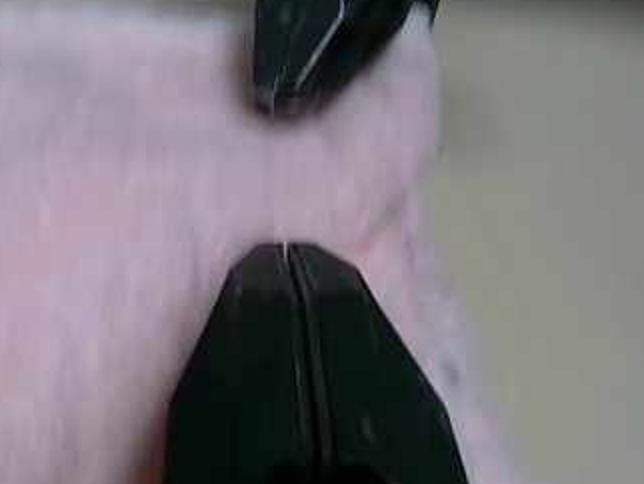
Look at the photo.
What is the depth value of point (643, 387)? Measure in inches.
7.3 inches.
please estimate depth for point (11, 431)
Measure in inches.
3.9 inches.
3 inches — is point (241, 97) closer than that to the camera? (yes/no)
No.
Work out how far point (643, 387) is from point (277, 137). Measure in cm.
10.1 centimeters.
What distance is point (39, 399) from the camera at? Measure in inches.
4.0 inches.
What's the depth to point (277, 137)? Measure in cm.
14.4 centimeters.
